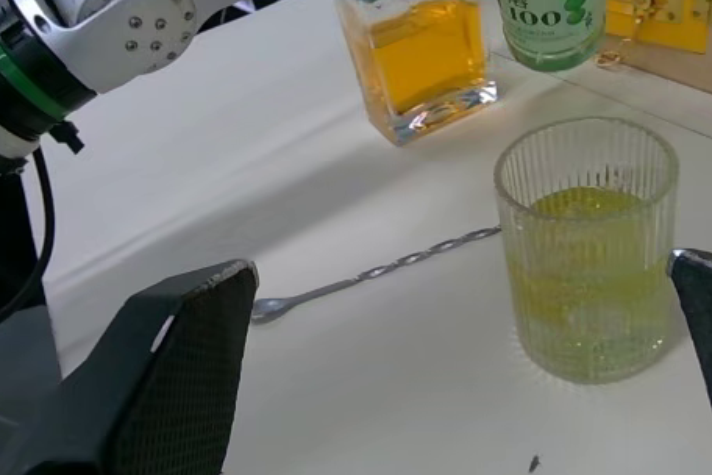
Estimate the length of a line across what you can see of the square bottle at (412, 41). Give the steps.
Real size ≈ 9.5 cm
Opposite edges: (353, 60), (481, 21)
Apparent size = √((481 - 353)² + (60 - 21)²) = 134 px
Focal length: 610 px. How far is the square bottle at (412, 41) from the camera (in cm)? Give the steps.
Depth = focal length × real size / apparent size = 610 × 9.5 / 134 = 43.2 cm
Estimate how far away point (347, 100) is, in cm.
51.9
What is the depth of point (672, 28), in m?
0.400
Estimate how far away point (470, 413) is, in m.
0.266
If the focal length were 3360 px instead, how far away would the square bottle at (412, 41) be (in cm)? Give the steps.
Depth = focal length × real size / apparent size = 3360 × 9.5 / 134 = 238.2 cm
